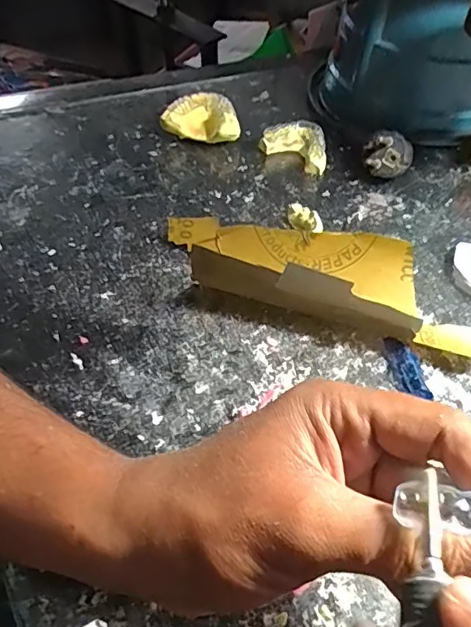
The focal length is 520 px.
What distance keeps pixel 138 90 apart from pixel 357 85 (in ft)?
0.68

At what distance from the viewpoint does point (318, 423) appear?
168 mm

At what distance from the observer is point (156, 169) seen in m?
0.43

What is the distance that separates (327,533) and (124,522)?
0.225 ft

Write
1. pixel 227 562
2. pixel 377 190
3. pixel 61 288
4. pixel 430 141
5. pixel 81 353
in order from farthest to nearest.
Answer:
pixel 430 141
pixel 377 190
pixel 61 288
pixel 81 353
pixel 227 562

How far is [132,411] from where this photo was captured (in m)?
0.28

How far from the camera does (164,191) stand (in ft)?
1.36

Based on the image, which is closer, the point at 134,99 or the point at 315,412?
the point at 315,412

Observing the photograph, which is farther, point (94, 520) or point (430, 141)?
point (430, 141)

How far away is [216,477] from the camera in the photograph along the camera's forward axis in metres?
0.16

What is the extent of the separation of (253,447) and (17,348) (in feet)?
0.65

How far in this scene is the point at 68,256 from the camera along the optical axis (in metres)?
0.36

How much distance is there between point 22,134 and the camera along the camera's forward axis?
18.22 inches

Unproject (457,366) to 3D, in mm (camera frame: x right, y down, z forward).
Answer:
(137, 33, 306)

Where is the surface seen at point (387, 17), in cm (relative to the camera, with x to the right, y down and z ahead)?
(12.4, -23.8, 42.6)

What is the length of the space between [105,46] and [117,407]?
927mm

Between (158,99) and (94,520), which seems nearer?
(94,520)

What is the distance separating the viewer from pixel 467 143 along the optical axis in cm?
46.3

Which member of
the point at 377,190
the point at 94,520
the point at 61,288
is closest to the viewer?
the point at 94,520

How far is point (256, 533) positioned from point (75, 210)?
1.009 feet

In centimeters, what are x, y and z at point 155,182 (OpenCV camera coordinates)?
(-6.2, -10.2, 42.2)

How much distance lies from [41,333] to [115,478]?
161 millimetres

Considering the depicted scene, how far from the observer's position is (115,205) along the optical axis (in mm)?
400
